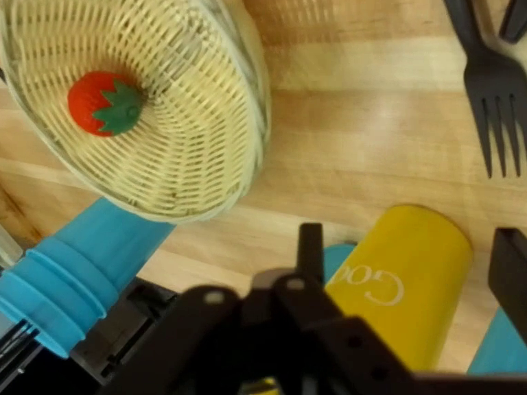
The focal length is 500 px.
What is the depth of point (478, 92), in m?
0.211
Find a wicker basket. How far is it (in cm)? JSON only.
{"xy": [135, 15], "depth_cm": 29.4}
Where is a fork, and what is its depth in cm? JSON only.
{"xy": [495, 77], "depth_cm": 20.3}
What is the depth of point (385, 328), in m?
0.234
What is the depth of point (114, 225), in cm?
37.9
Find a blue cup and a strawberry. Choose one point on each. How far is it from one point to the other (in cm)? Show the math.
Blue cup: pixel (59, 289), depth ~ 34.6 cm
Strawberry: pixel (104, 101), depth ~ 31.6 cm
Gap in the image plane ~ 13.1 cm
Depth gap = 34.6 - 31.6 = 3.0 cm
Total distance = sqrt(gap in the image plane**2 + depth gap**2) = sqrt(13.1**2 + 3.0**2) = 13.4 cm
